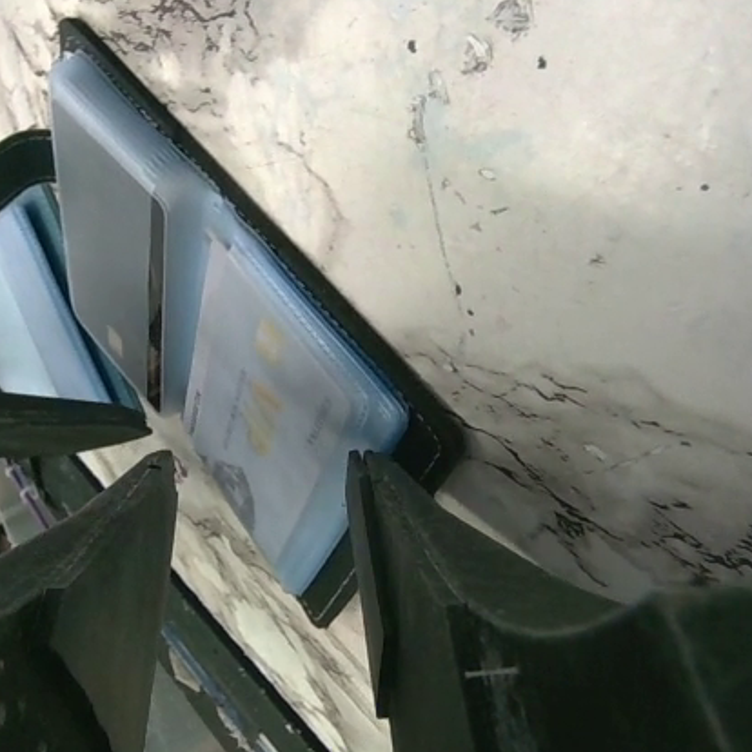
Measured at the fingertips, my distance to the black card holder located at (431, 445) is 0.034 m.
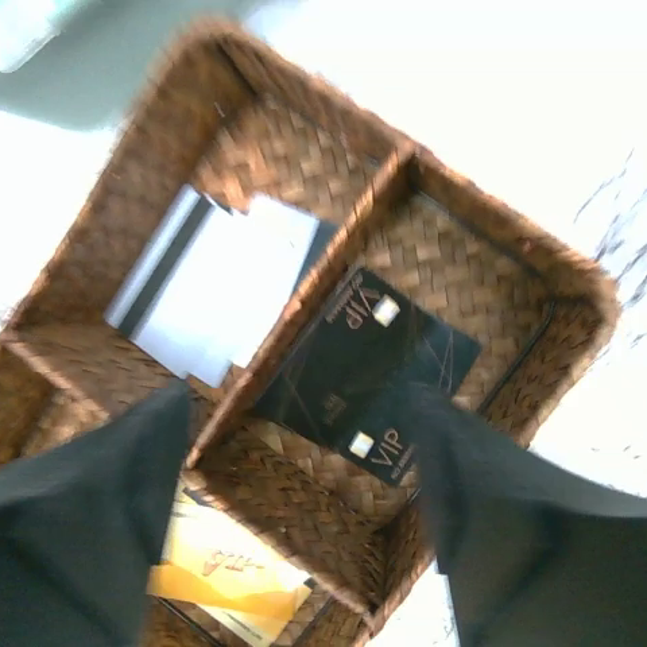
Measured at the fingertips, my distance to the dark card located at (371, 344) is 0.122 m.
